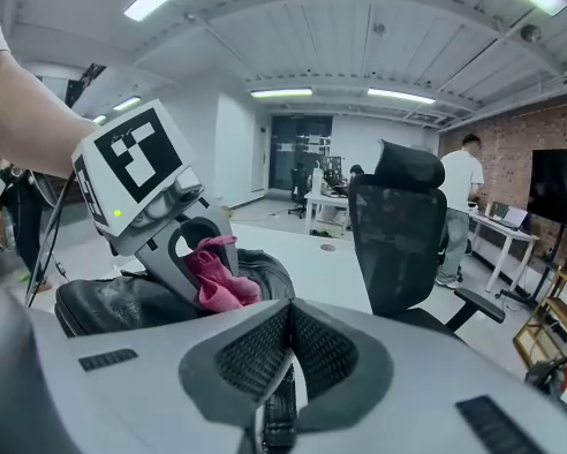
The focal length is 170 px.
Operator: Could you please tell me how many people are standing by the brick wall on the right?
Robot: There is one person standing there.
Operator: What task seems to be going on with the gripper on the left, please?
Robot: Handling a pink cloth near a black bag
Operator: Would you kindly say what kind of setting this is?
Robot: An office or workshop space
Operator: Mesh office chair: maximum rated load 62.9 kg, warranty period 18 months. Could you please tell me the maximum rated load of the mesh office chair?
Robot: 62.9 kg
Operator: Which sits further from the lens, the spot at pixel (426,216) or the spot at pixel (180,190)?
Robot: the spot at pixel (426,216)
